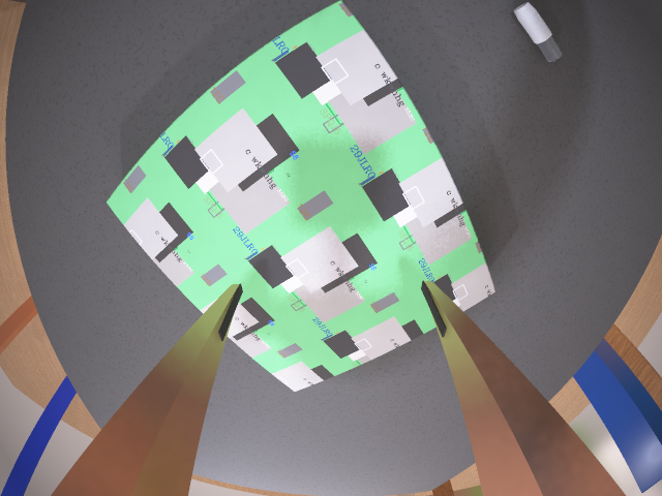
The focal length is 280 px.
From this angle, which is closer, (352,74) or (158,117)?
(352,74)

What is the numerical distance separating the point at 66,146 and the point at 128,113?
0.224ft

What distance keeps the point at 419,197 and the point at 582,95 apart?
0.163 m

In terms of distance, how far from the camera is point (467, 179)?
0.155 m

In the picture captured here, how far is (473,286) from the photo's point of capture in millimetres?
166

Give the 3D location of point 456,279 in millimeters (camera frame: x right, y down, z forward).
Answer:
(78, 20, 162)

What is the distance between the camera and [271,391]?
238mm

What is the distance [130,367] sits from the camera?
0.229 m

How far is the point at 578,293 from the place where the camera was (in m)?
0.204

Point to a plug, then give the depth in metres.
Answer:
(538,31), 0.100 metres

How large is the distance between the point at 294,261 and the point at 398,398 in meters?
0.194

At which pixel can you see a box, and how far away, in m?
(307,205), 0.140 m

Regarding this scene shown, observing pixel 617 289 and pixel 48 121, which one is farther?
pixel 617 289

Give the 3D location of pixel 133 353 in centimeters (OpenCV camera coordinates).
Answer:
(-19.6, 10.5, 21.9)

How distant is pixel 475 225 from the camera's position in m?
0.169

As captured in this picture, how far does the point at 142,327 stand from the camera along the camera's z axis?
20.2 cm

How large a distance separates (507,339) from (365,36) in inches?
10.45

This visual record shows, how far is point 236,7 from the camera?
0.108 m

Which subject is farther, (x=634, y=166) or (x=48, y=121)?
(x=634, y=166)
